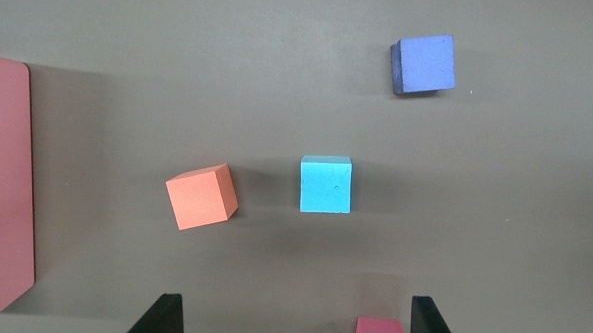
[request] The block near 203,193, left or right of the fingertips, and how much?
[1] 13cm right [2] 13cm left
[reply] [2] 13cm left
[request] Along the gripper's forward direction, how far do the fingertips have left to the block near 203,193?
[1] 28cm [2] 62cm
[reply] [1] 28cm
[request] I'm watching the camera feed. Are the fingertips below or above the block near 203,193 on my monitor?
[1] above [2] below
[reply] [2] below
